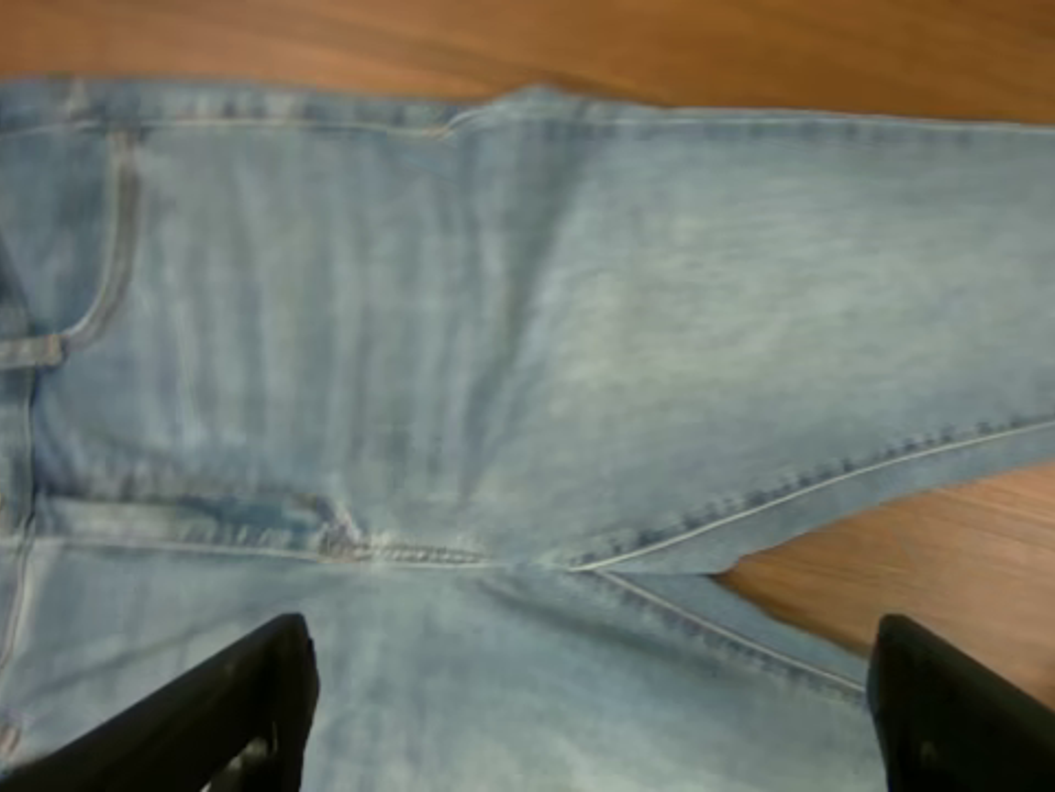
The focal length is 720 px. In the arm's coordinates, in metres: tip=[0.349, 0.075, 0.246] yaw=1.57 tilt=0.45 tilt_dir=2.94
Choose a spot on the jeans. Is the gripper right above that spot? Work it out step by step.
Jeans: at (409, 370)
Where the gripper would land: (546, 459)
Offset right in the picture ≈ -0.066 m
Offset up in the picture ≈ 0.043 m
Picture right, in the arm's axes = (cos(yaw), sin(yaw)) = (cos(1.57), sin(1.57)) = (0.001, 1.000)
Picture up, in the arm's axes = (-sin(yaw), cos(yaw)) = (-1.000, 0.001)
Move = offset right · picture right + offset up · picture up = -0.066 · (0.001, 1.000) + 0.043 · (-1.000, 0.001) = (-0.043, -0.066) m
Target = tip + move = (0.349, 0.075) + (-0.043, -0.066) = (0.306, 0.009) m
Length of the move = √((-0.043)² + (-0.066)²) = 0.079 m
Lined up (within 0.02 m)? 0.079 ≥ 0.02, so no
